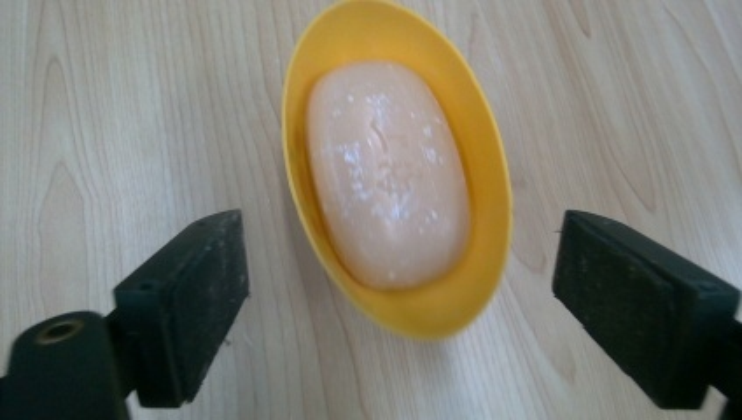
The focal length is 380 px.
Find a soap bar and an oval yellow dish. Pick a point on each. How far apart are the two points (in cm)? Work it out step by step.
Soap bar: pixel (385, 161), depth ≈ 13.5 cm
Oval yellow dish: pixel (364, 30), depth ≈ 14.6 cm
Difference in the image plane ≈ 5.3 cm
Depth difference = 14.6 - 13.5 = 1.1 cm
Straight-line distance = √(difference in the image plane² + depth difference²) = √(5.3² + 1.1²) = 5.4 cm
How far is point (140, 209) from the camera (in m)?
0.187
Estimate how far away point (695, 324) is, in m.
0.060
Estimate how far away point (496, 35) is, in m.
0.208
